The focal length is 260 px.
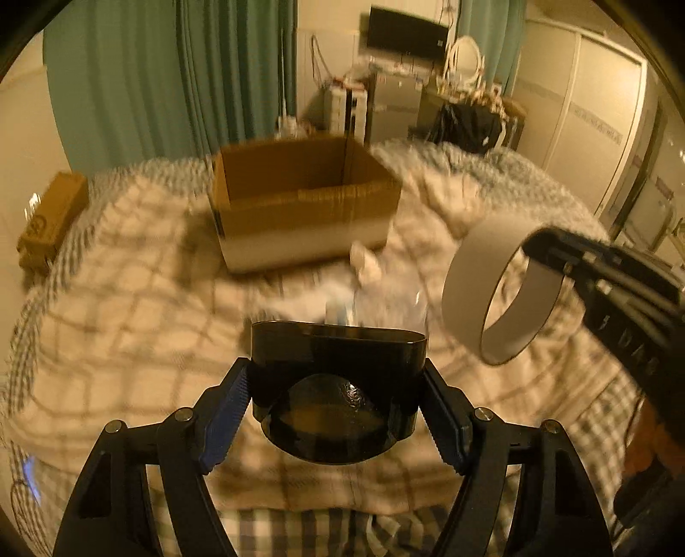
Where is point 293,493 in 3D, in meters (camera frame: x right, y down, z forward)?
(-0.024, 0.122, 0.127)

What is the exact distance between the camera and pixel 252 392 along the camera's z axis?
0.328 feet

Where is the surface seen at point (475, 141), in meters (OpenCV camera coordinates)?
(0.792, -0.845, 1.133)

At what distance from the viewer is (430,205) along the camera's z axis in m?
0.423

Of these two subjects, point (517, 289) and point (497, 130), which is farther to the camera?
point (497, 130)

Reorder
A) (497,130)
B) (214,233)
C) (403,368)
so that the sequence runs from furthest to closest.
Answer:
1. (497,130)
2. (214,233)
3. (403,368)

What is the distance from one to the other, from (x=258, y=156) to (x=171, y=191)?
209 mm

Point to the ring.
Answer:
(483, 282)

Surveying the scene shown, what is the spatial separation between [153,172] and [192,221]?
259mm

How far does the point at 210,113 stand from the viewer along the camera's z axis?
167.9 cm

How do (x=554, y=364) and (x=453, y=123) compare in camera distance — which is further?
(x=453, y=123)

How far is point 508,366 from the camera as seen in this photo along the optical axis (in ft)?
0.681

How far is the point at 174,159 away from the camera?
4.697ft

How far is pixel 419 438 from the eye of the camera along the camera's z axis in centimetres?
17.3

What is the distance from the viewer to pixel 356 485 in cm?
13.8

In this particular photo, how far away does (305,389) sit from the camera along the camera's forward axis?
9.0cm

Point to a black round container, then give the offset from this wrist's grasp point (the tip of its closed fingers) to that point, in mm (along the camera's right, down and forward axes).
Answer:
(338, 385), offset (2, -2, -42)

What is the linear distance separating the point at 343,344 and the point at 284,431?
41mm

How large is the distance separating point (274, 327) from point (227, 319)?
20.0cm
